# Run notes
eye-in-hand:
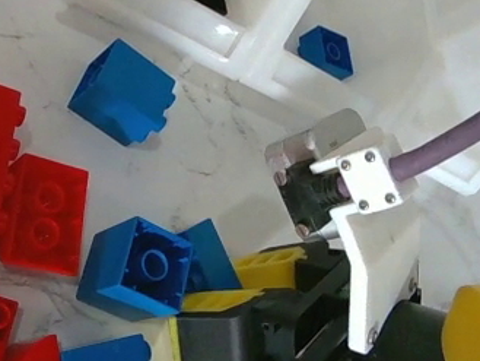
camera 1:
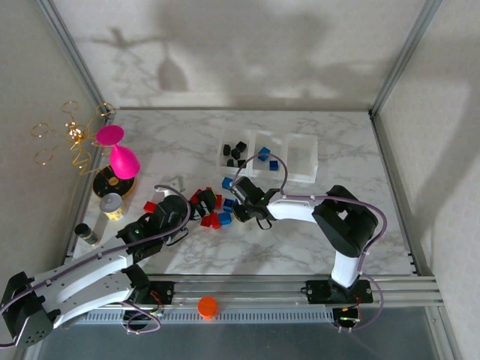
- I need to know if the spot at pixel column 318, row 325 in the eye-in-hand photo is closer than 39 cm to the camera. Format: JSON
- {"value": true}
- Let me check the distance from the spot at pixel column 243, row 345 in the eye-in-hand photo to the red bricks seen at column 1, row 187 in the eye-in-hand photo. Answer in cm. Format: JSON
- {"value_cm": 11.1}
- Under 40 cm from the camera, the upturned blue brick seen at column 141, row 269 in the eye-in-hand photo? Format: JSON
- {"value": true}
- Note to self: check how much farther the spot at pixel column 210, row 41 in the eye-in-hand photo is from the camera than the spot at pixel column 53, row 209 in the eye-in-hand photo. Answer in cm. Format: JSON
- {"value_cm": 7.6}
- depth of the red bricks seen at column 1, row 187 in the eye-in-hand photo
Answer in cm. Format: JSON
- {"value_cm": 21.3}
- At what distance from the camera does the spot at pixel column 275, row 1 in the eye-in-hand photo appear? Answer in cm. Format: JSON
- {"value_cm": 31.6}
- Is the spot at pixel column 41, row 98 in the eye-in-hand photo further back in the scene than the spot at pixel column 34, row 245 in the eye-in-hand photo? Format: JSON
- {"value": true}
